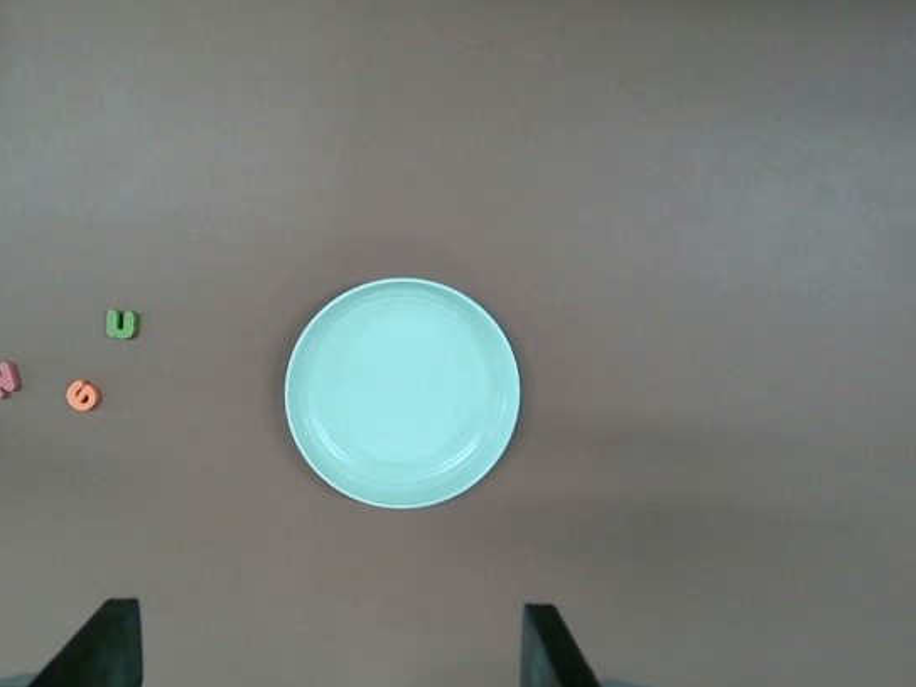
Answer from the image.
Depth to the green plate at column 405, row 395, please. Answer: 57.1 cm
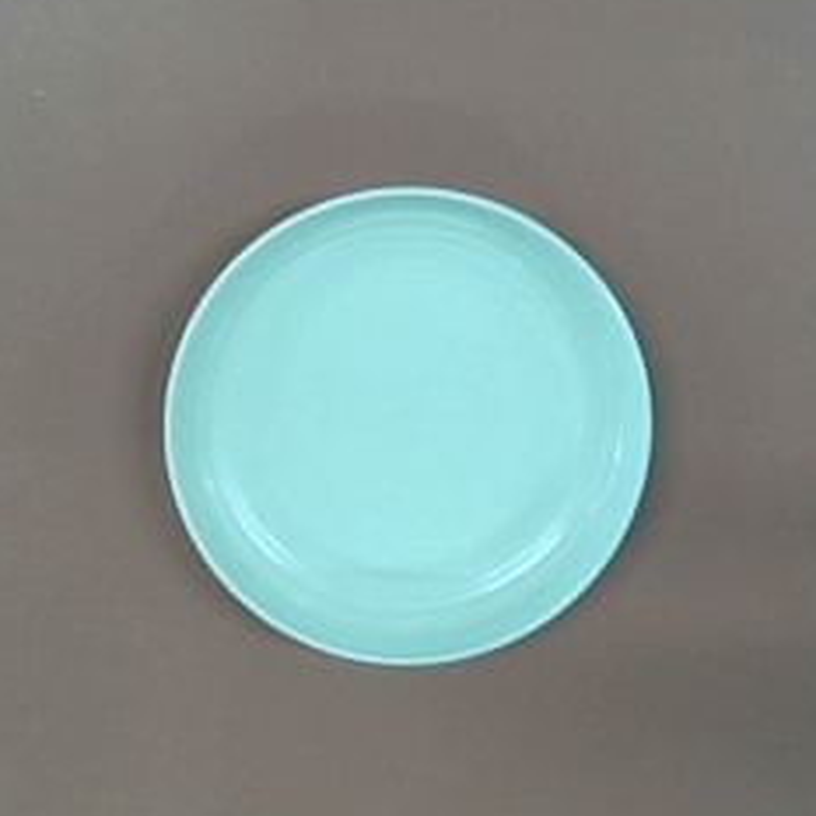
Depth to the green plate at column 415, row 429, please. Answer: 57.1 cm
